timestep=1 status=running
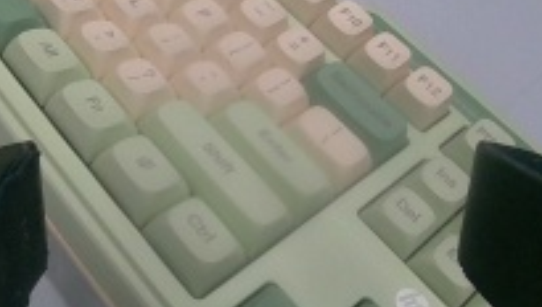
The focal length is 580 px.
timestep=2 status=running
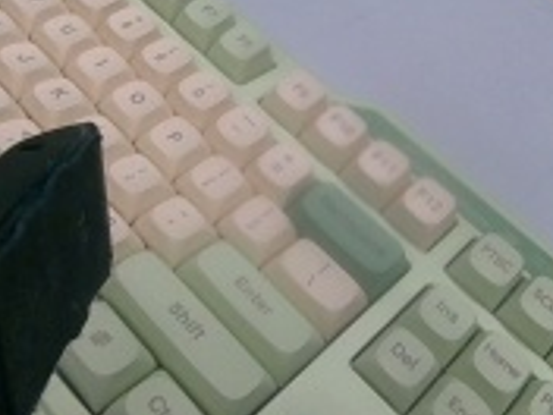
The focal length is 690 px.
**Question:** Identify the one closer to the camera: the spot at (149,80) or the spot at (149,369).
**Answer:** The closer one is the spot at (149,369).

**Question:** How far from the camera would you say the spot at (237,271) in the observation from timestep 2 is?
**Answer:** Close to 187 millimetres.

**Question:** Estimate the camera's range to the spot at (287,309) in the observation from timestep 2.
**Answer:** Maybe 183 millimetres.

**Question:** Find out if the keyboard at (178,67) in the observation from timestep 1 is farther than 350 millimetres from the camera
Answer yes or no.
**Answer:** no

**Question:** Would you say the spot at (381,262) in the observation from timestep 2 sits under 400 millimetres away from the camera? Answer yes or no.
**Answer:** yes

